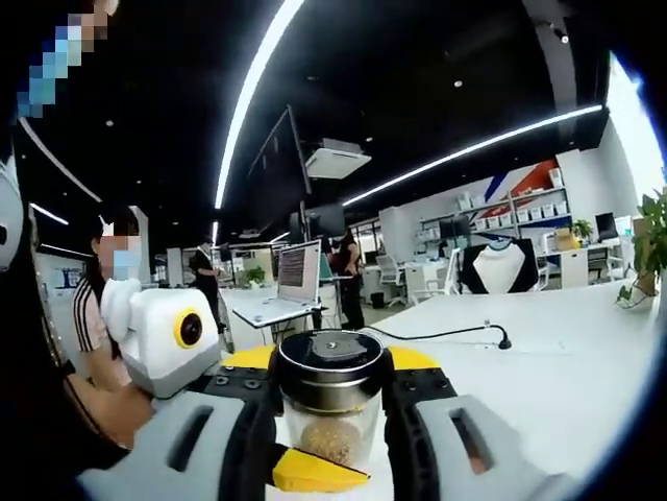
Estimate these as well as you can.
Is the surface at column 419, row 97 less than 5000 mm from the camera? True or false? True
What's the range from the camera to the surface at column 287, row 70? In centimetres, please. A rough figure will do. 173 cm
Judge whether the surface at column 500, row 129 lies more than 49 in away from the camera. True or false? True
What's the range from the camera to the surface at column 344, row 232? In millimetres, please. 2159 mm
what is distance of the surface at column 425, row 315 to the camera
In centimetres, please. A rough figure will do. 83 cm
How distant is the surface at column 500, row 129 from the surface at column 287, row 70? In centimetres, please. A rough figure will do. 352 cm
